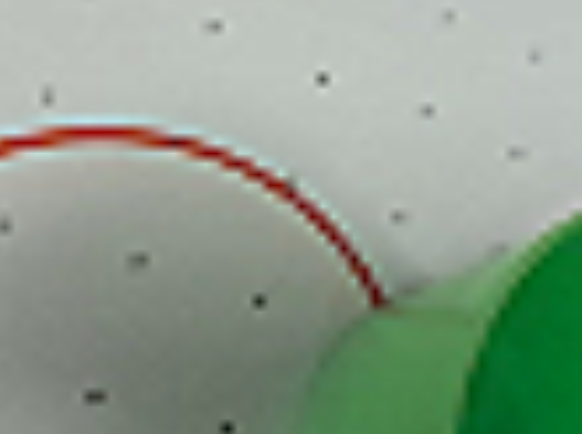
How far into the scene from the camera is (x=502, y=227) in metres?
0.224

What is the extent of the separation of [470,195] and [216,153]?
6.1cm

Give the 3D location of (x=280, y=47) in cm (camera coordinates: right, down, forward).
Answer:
(-0.2, -3.7, 21.2)

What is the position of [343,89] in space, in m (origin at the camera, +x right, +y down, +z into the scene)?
(0.012, -0.029, 0.215)

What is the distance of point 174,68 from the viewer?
0.669 feet

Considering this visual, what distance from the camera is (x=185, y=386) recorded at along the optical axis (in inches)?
7.72

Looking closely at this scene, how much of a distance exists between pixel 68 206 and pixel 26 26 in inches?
1.44

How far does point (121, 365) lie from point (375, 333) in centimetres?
4.9

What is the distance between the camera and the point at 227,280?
0.202 meters

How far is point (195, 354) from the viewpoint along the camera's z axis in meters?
0.198

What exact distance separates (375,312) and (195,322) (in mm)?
36

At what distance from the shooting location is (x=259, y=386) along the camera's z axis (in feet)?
0.659

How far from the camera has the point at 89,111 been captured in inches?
7.76

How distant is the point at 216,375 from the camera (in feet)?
0.651

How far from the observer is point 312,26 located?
0.215 meters

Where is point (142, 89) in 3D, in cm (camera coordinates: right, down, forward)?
(-3.0, -2.6, 20.1)

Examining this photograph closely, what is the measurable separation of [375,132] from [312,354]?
51 millimetres
